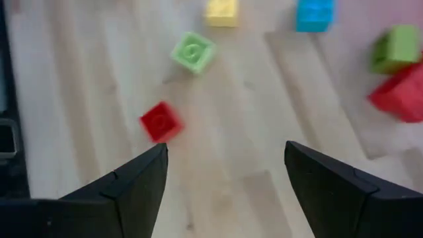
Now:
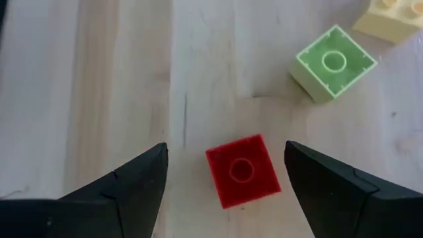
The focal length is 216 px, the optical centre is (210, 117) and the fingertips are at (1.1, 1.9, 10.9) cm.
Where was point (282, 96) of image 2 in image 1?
[178, 78]
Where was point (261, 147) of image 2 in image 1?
[164, 107]
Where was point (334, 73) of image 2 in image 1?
[193, 56]
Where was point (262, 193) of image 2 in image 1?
[170, 129]
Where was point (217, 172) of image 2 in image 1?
[148, 127]
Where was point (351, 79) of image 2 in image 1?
[203, 57]
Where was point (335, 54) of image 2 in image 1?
[192, 46]
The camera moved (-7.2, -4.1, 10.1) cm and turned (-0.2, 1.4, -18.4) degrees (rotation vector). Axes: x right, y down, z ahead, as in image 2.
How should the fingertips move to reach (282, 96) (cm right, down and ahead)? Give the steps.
Same point in image 1: (178, 78)
Lens distortion: small
With the camera's turn undone = (178, 78) rotated by (0.2, -1.4, 18.4) degrees = (187, 68)
Parallax in x = 187 - 282 = -95 px
Pixels from centre = 187 - 210 = -23 px
Depth = (focal length · move right - pixels from centre · move ahead) / parallax = (216 · (-7.2) - (-23) · 10.1) / (-95) = (-1555.2 - (-232.3)) / (-95) = -1322.9 / (-95) = 13.9 cm
Right of the camera = (x - centre x) · depth / focal length = (282 - 210) · 13.9 / 216 = 4.6 cm
Down from the camera = (y - centre y) · depth / focal length = (96 - 117) · 13.9 / 216 = -1.4 cm
From the fingertips = (right, down, depth) - fingertips = (4.6, -1.4, 13.9) - (1.1, 1.9, 10.9) = (3.5, -3.3, 3.0) cm
Would closing now pinch that exact spot? no
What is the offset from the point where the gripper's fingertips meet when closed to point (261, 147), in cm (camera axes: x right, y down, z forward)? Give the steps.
Same point in image 1: (164, 107)
Lens distortion: small
With the camera's turn undone = (164, 107) rotated by (0.2, -1.4, 18.4) degrees = (164, 91)
Parallax in x = 164 - 261 = -97 px
Pixels from centre = 164 - 210 = -46 px
Depth = (focal length · move right - pixels from centre · move ahead) / parallax = (216 · (-7.2) - (-46) · 10.1) / (-97) = (-1555.2 - (-464.6)) / (-97) = -1090.6 / (-97) = 11.2 cm
Right of the camera = (x - centre x) · depth / focal length = (261 - 210) · 11.2 / 216 = 2.6 cm
Down from the camera = (y - centre y) · depth / focal length = (147 - 117) · 11.2 / 216 = 1.6 cm
From the fingertips = (right, down, depth) - fingertips = (2.6, 1.6, 11.2) - (1.1, 1.9, 10.9) = (1.5, -0.3, 0.3) cm
Would closing now pinch that exact spot? yes
